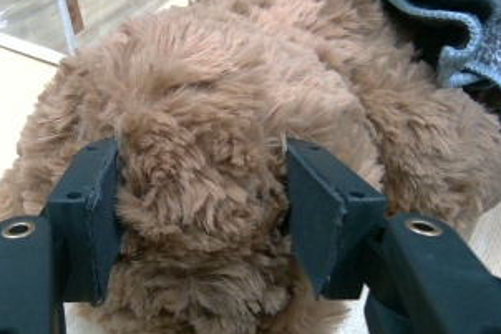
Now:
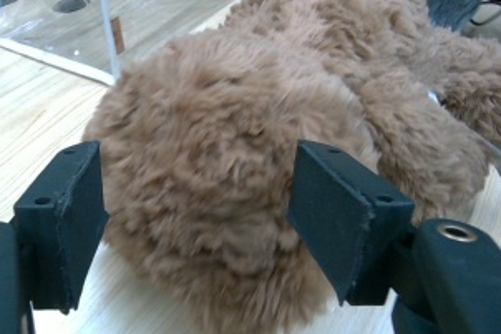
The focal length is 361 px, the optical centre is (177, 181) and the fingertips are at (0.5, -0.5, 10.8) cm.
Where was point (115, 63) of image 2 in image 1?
[73, 45]
